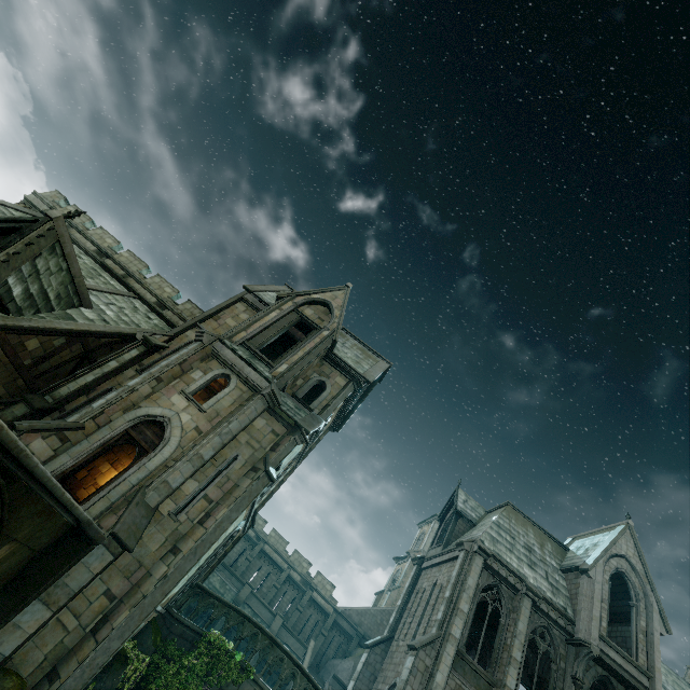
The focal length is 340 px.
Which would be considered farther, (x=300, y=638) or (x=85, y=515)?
(x=300, y=638)

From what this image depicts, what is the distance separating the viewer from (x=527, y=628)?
748 inches

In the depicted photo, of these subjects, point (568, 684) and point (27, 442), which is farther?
point (568, 684)

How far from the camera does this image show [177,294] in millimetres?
22766

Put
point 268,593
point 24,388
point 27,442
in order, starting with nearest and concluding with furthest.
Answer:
point 27,442, point 24,388, point 268,593

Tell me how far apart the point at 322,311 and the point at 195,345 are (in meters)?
7.97

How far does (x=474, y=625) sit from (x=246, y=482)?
22798 mm

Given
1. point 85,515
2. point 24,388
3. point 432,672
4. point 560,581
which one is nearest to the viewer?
point 85,515

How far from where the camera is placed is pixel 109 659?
9.46 metres

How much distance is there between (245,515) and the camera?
1569 centimetres

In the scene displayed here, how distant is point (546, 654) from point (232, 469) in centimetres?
2357

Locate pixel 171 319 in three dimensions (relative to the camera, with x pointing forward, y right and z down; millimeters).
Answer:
(21297, -10682, -1564)

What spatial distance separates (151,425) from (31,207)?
846 inches

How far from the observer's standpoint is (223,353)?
16250 mm

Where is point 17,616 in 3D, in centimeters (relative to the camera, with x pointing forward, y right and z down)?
(881, -836, 693)

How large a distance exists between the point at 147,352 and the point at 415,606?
23.0 meters

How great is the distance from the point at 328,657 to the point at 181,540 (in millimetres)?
28054

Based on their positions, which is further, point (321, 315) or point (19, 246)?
point (321, 315)

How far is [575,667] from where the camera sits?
60.4 ft

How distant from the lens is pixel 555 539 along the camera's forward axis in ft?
84.7

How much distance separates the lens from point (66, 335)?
47.6ft

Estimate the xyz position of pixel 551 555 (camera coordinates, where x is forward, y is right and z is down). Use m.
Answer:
(24.19, 14.47, 14.78)

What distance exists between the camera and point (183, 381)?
49.5ft
